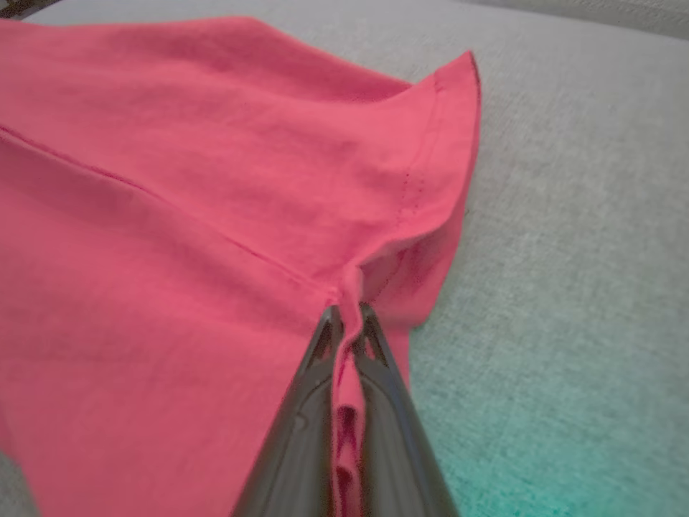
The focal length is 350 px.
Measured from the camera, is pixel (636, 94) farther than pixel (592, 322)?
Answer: Yes.
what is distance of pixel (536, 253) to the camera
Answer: 122 mm.
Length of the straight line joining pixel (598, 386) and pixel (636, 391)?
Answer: 10 mm.
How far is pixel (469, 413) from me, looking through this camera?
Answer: 95 mm.
